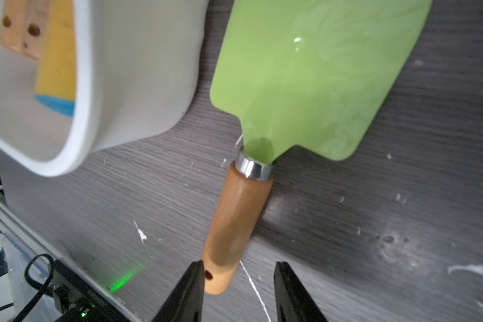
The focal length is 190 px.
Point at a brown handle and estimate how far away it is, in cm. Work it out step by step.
Pixel: (244, 195)
Edge pixels: (211, 223), (249, 238)
Apparent span = √((249 − 211)² + (238 − 223)²) = 41 px
Real span ≈ 2.1 cm
Distance from the camera = focal length × real span / apparent span = 190 × 2.1 / 41 = 9.7 cm
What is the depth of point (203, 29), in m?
0.098
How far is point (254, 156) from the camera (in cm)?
9.4
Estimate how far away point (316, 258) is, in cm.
10.4
